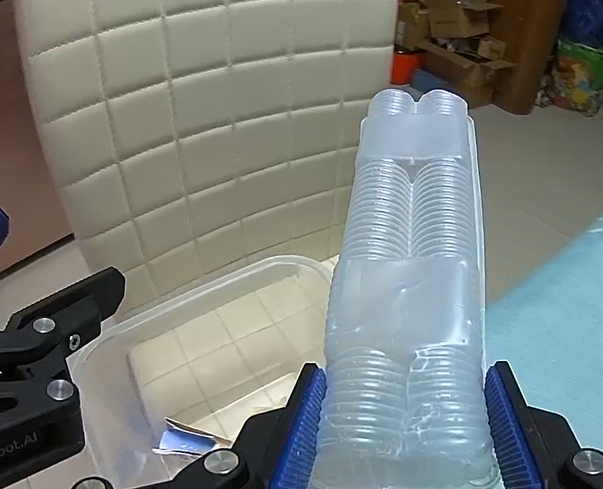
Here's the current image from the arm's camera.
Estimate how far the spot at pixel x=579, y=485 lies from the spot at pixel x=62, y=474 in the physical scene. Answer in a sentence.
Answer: The direct distance between the spot at pixel x=62, y=474 and the spot at pixel x=579, y=485 works out to 109 centimetres.
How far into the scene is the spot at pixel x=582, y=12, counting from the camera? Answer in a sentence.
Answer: In camera coordinates, the spot at pixel x=582, y=12 has a depth of 191 centimetres.
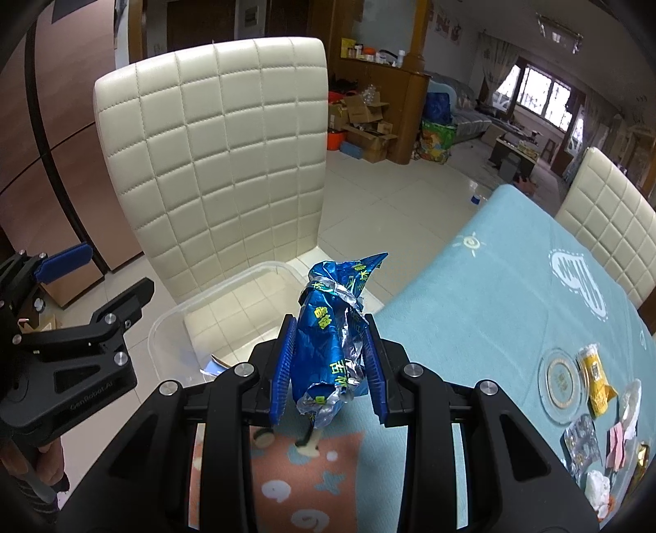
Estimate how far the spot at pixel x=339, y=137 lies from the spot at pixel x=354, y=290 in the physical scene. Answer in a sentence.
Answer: The direct distance between the spot at pixel x=354, y=290 and the spot at pixel x=339, y=137 works out to 221 centimetres.
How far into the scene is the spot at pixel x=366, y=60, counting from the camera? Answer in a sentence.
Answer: In camera coordinates, the spot at pixel x=366, y=60 has a depth of 170 centimetres.
